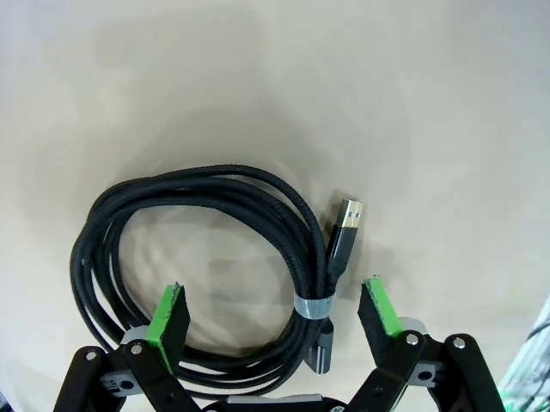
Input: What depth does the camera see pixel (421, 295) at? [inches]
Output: 6.0 inches
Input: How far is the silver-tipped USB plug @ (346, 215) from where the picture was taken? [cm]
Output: 13.4 centimetres
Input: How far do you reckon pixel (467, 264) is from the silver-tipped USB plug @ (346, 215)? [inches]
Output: 3.1 inches
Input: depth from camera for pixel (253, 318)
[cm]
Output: 16.6 centimetres
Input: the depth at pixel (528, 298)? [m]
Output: 0.150 metres
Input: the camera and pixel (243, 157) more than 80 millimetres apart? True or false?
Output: true
